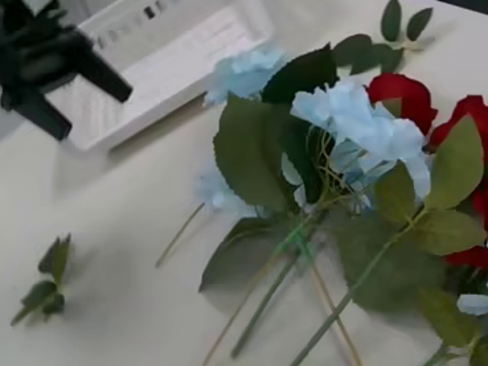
<question>Loading items starting from the right side of the image, is the curling leaf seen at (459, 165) loaded after or before the blue flower seen at (364, 136)?</question>
<answer>before</answer>
<question>Suppose the curling leaf got nudged directly toward the blue flower seen at (364, 136). Would it move to the right or left in the image?</question>
<answer>left</answer>
<question>If your eyes travel down the frame, which of the red rose seen at (414, 101) or the curling leaf is the final one they meet?</question>
<answer>the curling leaf</answer>
<question>If a waterline drawn on the image rose steadily from its bottom edge, which of the curling leaf or the red rose seen at (414, 101) would it reach first?</question>
<answer>the curling leaf</answer>
